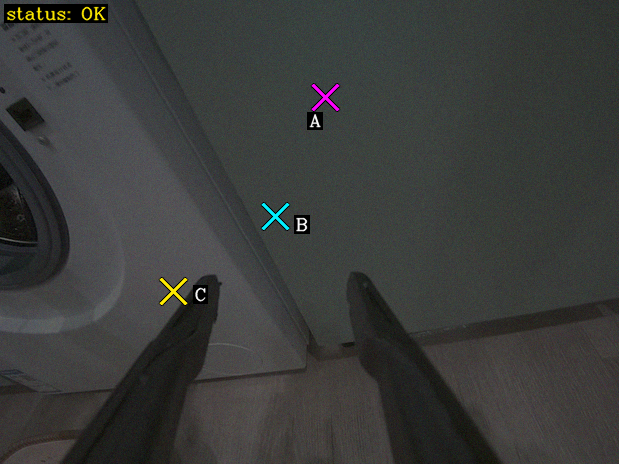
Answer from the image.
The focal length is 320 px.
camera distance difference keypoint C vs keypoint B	7 cm
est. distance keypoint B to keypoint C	17 cm
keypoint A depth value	22 cm
